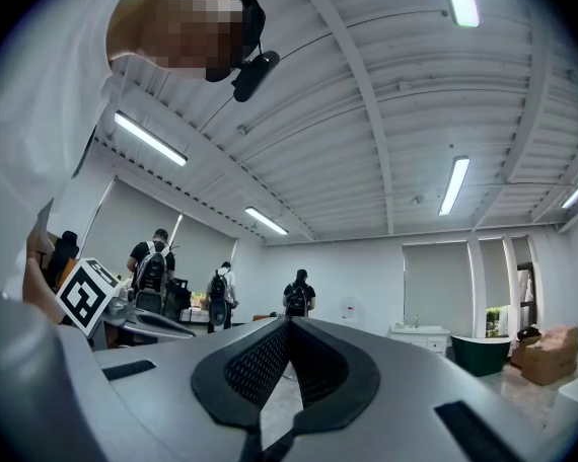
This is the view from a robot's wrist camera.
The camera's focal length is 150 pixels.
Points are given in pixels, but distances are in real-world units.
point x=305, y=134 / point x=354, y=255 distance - 2.79 meters
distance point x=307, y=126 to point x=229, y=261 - 3.82 meters
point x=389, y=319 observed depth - 2.35 meters
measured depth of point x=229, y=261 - 4.13 meters
